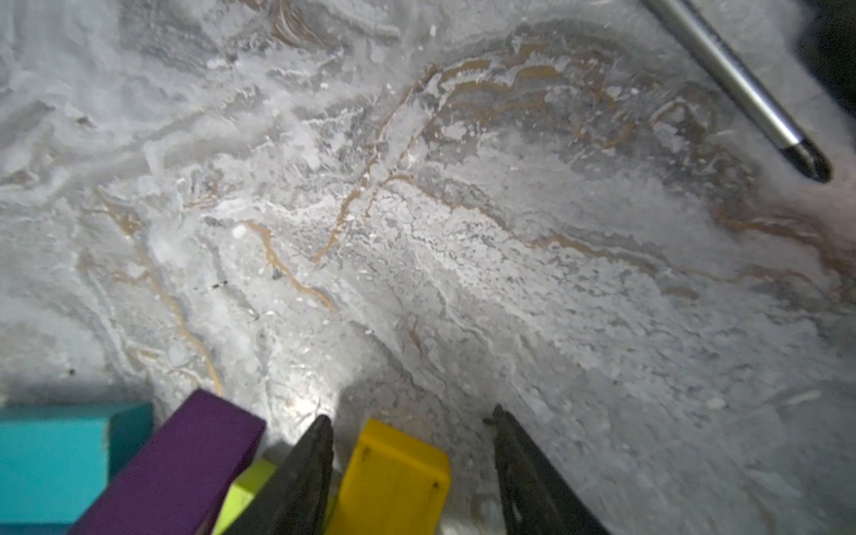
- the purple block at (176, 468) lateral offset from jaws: left by 6.8 centimetres
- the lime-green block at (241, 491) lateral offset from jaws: left by 4.9 centimetres
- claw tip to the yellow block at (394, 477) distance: 1.6 centimetres
